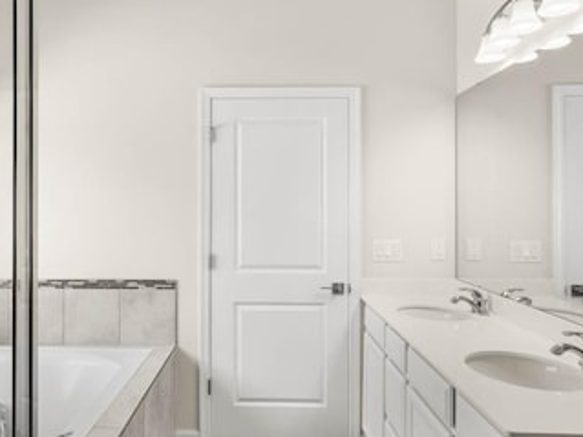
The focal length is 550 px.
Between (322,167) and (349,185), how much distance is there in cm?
19

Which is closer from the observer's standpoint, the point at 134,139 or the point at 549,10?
the point at 549,10

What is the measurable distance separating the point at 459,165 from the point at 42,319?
2506mm

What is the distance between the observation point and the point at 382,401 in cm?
271

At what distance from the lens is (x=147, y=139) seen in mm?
3059

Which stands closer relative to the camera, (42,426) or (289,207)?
(42,426)

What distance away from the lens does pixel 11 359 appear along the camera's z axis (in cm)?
136

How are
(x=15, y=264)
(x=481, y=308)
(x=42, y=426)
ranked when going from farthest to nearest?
(x=481, y=308) → (x=42, y=426) → (x=15, y=264)

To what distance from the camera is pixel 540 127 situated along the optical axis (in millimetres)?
2278

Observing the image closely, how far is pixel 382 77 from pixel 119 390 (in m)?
2.15

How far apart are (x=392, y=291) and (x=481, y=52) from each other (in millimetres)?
1342

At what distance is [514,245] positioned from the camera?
2483mm

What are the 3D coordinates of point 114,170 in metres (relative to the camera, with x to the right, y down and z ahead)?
(-1.02, -0.28, 3.05)

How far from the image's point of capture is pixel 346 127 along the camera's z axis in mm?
3123

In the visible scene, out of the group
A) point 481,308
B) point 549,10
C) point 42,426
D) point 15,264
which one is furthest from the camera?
point 481,308

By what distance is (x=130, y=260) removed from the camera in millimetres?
3076

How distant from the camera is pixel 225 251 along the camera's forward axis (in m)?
3.10

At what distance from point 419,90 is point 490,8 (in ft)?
1.92

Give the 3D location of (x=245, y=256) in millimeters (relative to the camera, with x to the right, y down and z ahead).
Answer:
(-270, 214, 3110)

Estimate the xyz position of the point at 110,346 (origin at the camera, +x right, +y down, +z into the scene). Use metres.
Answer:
(-1.02, 0.72, 3.02)

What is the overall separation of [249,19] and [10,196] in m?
2.09

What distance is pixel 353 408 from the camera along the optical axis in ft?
10.4

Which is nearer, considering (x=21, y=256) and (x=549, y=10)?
(x=21, y=256)
